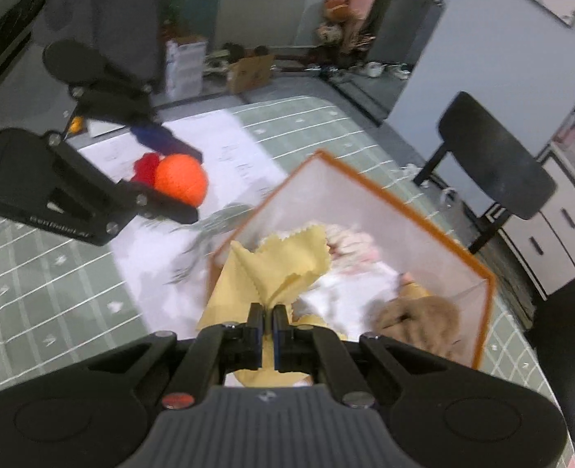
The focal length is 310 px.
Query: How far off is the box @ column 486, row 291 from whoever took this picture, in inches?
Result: 13.4 in
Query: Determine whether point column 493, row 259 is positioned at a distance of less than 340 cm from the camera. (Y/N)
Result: Y
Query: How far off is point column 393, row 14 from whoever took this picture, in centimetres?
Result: 219.6 cm
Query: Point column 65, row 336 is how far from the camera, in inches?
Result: 10.7 in
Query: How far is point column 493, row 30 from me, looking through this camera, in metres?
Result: 1.100 m
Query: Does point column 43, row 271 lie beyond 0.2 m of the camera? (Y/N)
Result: Y
